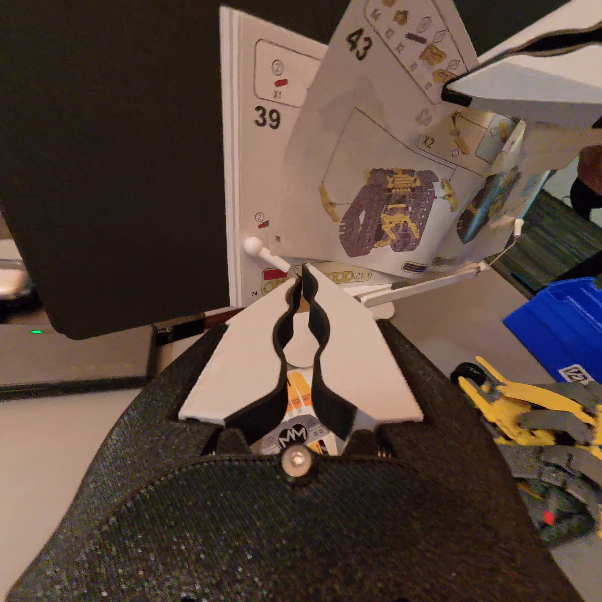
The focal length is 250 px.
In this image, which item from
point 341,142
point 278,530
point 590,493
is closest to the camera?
point 278,530

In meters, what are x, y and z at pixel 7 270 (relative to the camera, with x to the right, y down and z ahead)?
(-0.274, -0.029, 0.236)

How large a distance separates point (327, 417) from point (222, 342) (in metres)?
0.04

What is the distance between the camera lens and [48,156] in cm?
8.5

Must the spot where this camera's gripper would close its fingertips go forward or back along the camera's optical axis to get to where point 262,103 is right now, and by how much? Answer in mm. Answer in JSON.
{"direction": "back", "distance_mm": 45}

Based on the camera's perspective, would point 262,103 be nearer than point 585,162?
Yes

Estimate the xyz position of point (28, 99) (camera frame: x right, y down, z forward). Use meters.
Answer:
(-0.083, -0.061, 0.077)

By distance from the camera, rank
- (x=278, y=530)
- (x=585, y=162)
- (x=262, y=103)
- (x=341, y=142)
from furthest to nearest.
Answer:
1. (x=585, y=162)
2. (x=341, y=142)
3. (x=262, y=103)
4. (x=278, y=530)

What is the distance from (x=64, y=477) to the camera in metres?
0.18

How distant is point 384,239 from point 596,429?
0.25m

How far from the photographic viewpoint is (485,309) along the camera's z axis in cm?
50.7

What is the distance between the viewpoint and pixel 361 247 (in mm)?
174

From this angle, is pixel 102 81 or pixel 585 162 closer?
pixel 102 81

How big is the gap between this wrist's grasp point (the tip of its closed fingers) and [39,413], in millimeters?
238

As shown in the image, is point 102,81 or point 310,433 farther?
point 310,433

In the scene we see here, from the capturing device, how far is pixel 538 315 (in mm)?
444

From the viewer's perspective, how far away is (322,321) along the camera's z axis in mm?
99

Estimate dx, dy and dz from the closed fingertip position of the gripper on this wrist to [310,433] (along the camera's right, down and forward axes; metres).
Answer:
(0.009, 0.150, 0.105)

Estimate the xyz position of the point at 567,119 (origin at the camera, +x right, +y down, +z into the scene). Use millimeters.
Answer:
(116, -79, 110)

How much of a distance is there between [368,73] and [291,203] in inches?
2.51

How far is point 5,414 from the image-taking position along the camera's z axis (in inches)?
7.66

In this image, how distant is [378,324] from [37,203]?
5.10 inches

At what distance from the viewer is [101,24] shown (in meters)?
0.08

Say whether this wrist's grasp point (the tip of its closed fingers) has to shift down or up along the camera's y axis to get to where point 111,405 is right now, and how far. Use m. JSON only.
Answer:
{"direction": "down", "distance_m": 0.105}

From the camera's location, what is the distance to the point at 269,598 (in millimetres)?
37

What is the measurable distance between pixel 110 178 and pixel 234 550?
120mm

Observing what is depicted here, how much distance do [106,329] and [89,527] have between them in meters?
0.10
